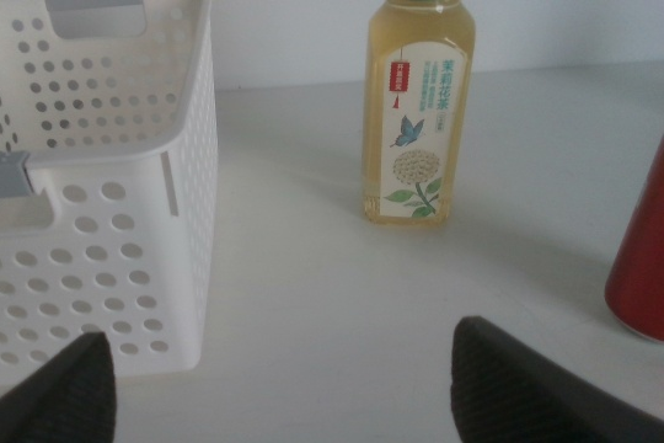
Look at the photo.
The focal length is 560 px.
Question: To line the hand up with the pale-yellow tea bottle, how far left or right, and how far up or down?
A: right by 8 centimeters / up by 1 centimeter
B: left by 8 centimeters / up by 1 centimeter
Answer: A

Question: Where does the red can sit laterally compared with the fingertips?
A: right by 18 centimeters
B: left by 18 centimeters
Answer: A

Question: How far ahead of the fingertips, along the approach axis, is the red can?
A: 15 centimeters
B: 30 centimeters
Answer: A

Question: After a 10 centimeters push forward along its pointing axis, is the end effector still shy of the pale-yellow tea bottle?
A: Yes
B: No
Answer: A

